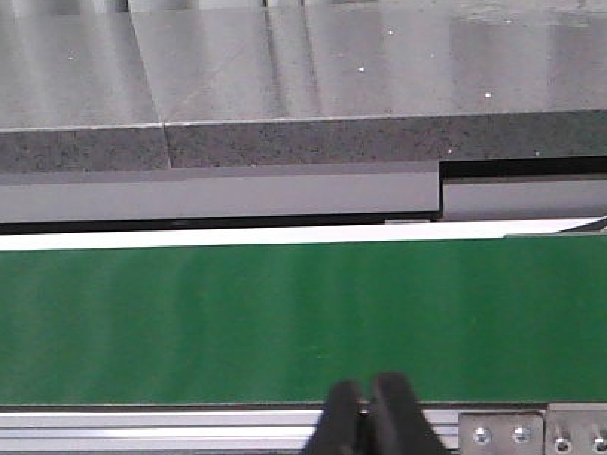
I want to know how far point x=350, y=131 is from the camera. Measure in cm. Approximately 58.3cm.
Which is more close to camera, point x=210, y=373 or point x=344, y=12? Point x=210, y=373.
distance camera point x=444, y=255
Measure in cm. It's roughly 40.8cm from the lens.
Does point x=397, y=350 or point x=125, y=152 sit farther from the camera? Point x=125, y=152 is farther.
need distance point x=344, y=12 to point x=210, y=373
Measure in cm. roughly 84.9cm
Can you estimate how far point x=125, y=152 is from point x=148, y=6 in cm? roughly 70.0cm
